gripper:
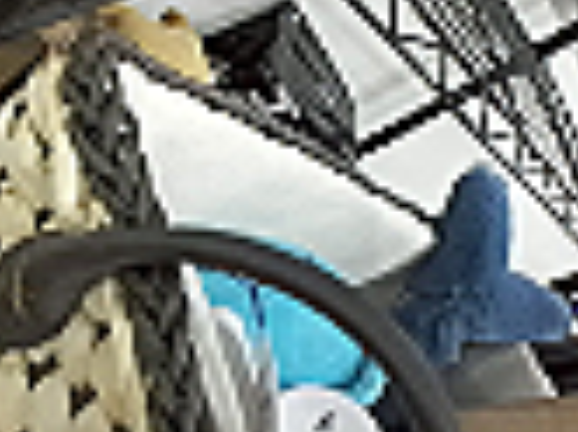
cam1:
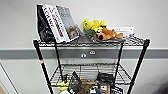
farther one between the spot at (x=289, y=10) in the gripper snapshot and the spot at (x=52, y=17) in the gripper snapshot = The spot at (x=289, y=10) in the gripper snapshot
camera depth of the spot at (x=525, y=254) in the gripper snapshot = 1566 mm
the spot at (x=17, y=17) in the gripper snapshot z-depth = 422 mm
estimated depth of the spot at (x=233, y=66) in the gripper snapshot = 793 mm
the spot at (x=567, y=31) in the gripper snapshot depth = 809 mm
